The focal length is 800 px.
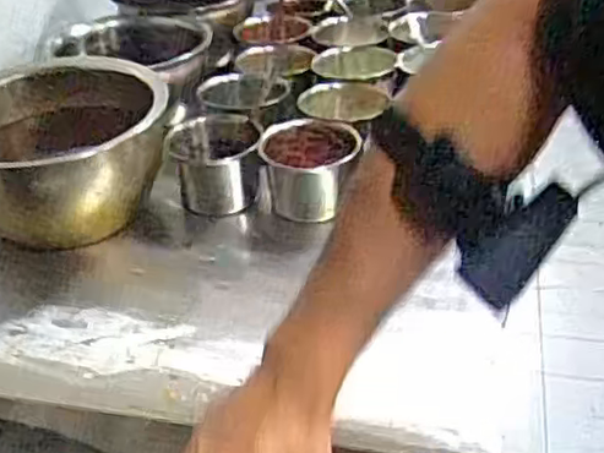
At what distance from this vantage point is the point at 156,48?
4.511 ft

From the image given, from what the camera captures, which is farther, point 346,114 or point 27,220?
point 346,114

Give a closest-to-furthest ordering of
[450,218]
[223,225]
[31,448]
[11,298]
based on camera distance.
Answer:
[450,218] → [31,448] → [11,298] → [223,225]

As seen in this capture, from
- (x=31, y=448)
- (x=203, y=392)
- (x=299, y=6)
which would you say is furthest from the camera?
(x=299, y=6)

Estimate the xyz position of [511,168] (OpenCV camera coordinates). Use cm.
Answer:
(10.5, -2.9, 40.7)

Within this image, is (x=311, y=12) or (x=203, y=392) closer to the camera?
(x=203, y=392)

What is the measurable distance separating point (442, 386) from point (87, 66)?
3.398 feet

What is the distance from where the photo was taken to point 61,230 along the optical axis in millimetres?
1009

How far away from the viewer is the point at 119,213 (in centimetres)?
101.6

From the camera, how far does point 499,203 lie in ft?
1.349

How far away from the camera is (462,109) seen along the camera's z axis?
0.400m

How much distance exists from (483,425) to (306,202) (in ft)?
2.548

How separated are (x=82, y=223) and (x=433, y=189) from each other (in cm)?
69.7

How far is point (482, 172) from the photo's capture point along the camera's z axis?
0.406 m

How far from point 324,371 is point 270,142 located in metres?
0.669

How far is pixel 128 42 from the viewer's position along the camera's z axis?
4.427 ft

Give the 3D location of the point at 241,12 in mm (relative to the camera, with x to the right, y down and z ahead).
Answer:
(-108, -380, 1418)

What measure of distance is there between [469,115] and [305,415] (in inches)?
6.96

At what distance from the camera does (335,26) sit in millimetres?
1426

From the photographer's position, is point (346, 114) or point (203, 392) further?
point (346, 114)

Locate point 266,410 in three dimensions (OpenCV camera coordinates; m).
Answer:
(-0.019, 0.099, 0.424)

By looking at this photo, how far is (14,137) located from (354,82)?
1.649 ft

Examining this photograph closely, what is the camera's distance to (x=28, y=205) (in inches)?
38.35
